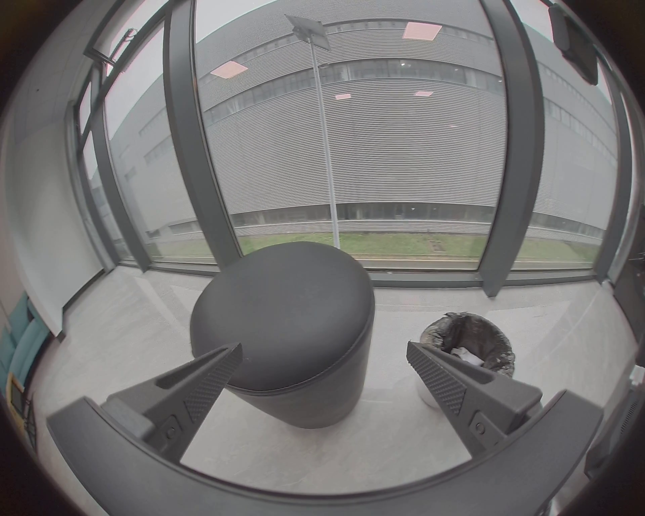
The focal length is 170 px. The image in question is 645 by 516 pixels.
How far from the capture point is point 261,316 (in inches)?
8.62

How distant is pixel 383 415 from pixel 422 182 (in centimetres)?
86.9

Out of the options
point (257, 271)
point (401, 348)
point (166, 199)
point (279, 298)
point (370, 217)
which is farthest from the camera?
point (166, 199)

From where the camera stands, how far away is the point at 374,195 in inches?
28.68

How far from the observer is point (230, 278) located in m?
0.31

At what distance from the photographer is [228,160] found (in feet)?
2.48

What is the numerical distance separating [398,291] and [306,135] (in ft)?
2.76

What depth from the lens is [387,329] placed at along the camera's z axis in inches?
26.01

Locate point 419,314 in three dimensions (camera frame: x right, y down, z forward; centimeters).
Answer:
(43.0, 24.3, 69.1)

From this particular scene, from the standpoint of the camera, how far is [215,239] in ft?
2.86

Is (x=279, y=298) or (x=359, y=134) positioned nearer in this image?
(x=279, y=298)

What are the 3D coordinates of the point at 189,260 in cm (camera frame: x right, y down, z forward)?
(-116.8, 0.8, 130.4)

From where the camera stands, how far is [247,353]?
17.6cm

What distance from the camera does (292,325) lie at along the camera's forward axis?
7.98 inches

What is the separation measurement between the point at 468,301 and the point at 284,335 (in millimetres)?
903

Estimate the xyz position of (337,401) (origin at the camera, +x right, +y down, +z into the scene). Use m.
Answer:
(0.024, 0.232, 0.236)

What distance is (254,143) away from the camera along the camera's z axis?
0.69m

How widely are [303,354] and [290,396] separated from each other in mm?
52

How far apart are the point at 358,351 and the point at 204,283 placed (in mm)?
1284

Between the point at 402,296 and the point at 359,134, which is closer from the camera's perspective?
the point at 359,134

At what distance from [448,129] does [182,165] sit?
3.855 ft

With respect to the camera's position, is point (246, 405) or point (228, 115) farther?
point (228, 115)

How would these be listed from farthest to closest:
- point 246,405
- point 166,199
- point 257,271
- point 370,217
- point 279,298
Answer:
point 166,199
point 370,217
point 246,405
point 257,271
point 279,298
